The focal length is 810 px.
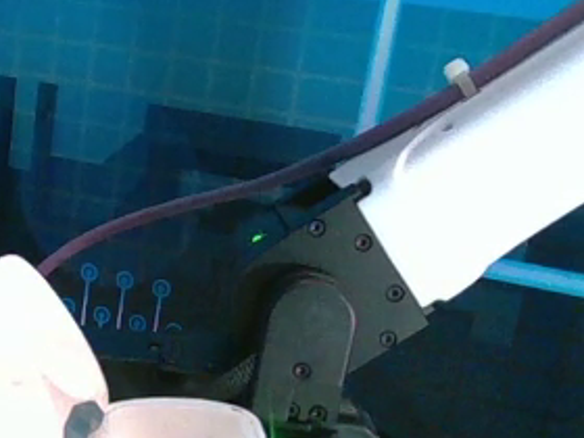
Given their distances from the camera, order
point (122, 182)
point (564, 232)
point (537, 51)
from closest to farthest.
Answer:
1. point (537, 51)
2. point (564, 232)
3. point (122, 182)

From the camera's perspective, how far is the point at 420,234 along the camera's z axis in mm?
297

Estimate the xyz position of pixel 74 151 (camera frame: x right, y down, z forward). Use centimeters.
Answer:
(-20.1, -6.3, 73.6)

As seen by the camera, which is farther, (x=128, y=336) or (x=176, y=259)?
(x=176, y=259)

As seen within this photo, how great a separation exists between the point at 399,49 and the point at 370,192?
41.4cm

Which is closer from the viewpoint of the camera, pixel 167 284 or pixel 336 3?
pixel 336 3

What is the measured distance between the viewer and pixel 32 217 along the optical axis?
0.753 m

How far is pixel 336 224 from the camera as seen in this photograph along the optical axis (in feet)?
0.950

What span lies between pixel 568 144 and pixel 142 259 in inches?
19.76

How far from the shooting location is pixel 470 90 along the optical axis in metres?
0.316

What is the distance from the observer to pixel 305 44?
27.33 inches

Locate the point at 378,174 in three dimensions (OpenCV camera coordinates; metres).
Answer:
(0.029, -0.015, 0.297)

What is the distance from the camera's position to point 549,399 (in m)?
0.705

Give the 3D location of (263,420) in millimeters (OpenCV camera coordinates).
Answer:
(-10, 71, 285)

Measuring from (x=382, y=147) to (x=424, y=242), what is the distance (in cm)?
4.4

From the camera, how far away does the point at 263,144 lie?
71.1 centimetres

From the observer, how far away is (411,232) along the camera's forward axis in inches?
11.66

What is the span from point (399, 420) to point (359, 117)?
10.41 inches

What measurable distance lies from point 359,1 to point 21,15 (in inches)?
11.80

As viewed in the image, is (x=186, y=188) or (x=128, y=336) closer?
(x=128, y=336)

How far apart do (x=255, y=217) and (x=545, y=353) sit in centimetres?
43.5

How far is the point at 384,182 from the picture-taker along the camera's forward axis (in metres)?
0.293

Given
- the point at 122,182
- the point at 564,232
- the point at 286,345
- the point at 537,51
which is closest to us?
the point at 286,345
